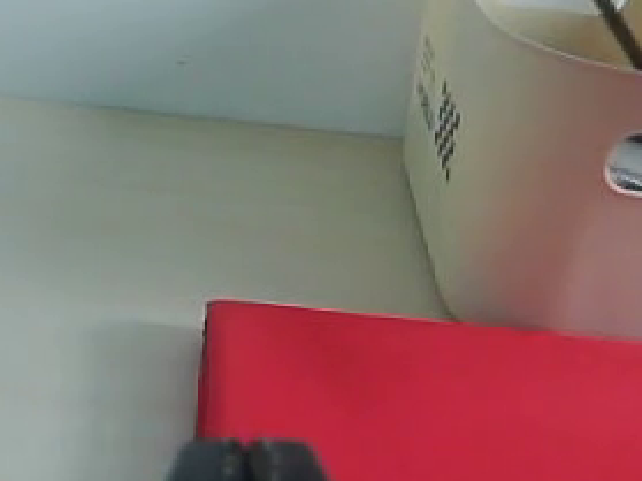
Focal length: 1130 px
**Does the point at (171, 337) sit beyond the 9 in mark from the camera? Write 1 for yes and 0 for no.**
1

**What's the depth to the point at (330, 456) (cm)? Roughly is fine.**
The camera is 42 cm from the point at (330, 456).

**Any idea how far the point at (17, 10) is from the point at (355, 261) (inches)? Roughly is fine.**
Around 10 in.

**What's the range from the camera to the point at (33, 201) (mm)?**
It's 577 mm away.

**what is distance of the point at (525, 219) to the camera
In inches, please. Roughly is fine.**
Approximately 19 in.

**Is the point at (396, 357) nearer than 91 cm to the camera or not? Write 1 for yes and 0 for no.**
1

